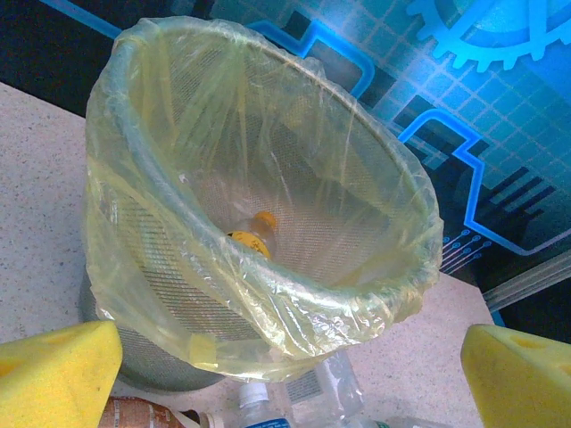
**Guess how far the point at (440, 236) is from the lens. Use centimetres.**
Roughly 27 centimetres.

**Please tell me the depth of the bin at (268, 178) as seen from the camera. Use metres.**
About 0.42 metres.

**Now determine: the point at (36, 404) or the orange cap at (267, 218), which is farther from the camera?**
It would be the orange cap at (267, 218).

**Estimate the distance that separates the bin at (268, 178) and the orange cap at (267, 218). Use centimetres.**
Somewhere around 5 centimetres.

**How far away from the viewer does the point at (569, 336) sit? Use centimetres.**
It's about 74 centimetres away.

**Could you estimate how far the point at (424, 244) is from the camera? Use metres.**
Maybe 0.26 metres.

